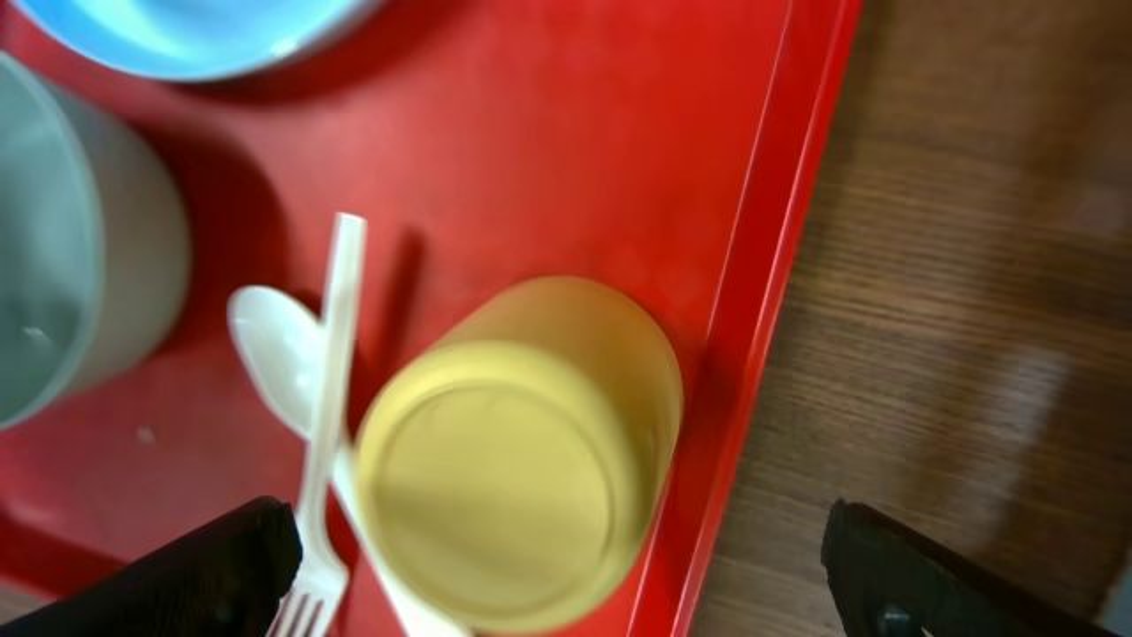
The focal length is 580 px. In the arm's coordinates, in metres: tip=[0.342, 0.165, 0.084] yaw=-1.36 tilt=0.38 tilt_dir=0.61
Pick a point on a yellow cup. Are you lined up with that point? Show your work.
Yellow cup: pixel (520, 427)
Where the gripper would land: (563, 515)
Offset right in the picture ≈ -0.008 m
Offset up in the picture ≈ 0.016 m
Picture right, in the arm's axes = (cos(yaw), sin(yaw)) = (cos(-1.36), sin(-1.36)) = (0.209, -0.978)
Picture up, in the arm's axes = (-sin(yaw), cos(yaw)) = (0.978, 0.209)
Move = offset right · picture right + offset up · picture up = -0.008 · (0.209, -0.978) + 0.016 · (0.978, 0.209) = (0.014, 0.011) m
Target = tip + move = (0.342, 0.165) + (0.014, 0.011) = (0.356, 0.176) m
Length of the move = √(0.014² + 0.011²) = 0.018 m
Lined up (within 0.02 m)? 0.018 < 0.02, so yes
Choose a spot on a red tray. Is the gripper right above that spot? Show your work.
Red tray: pixel (549, 138)
Where the gripper would land: (563, 515)
Offset right in the picture ≈ -0.018 m
Offset up in the picture ≈ 0.084 m
Picture right, in the arm's axes = (cos(yaw), sin(yaw)) = (cos(-1.36), sin(-1.36)) = (0.209, -0.978)
Picture up, in the arm's axes = (-sin(yaw), cos(yaw)) = (0.978, 0.209)
Move = offset right · picture right + offset up · picture up = -0.018 · (0.209, -0.978) + 0.084 · (0.978, 0.209) = (0.078, 0.035) m
Target = tip + move = (0.342, 0.165) + (0.078, 0.035) = (0.420, 0.200) m
Length of the move = √(0.078² + 0.035²) = 0.085 m
Lined up (within 0.02 m)? 0.085 ≥ 0.02, so no
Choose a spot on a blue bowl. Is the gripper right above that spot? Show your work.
Blue bowl: pixel (179, 41)
Where the gripper would land: (563, 515)
Offset right in the picture ≈ -0.142 m
Offset up in the picture ≈ 0.119 m
Picture right, in the arm's axes = (cos(yaw), sin(yaw)) = (cos(-1.36), sin(-1.36)) = (0.209, -0.978)
Picture up, in the arm's axes = (-sin(yaw), cos(yaw)) = (0.978, 0.209)
Move = offset right · picture right + offset up · picture up = -0.142 · (0.209, -0.978) + 0.119 · (0.978, 0.209) = (0.087, 0.164) m
Target = tip + move = (0.342, 0.165) + (0.087, 0.164) = (0.429, 0.329) m
Length of the move = √(0.087² + 0.164²) = 0.186 m
Lined up (within 0.02 m)? 0.186 ≥ 0.02, so no
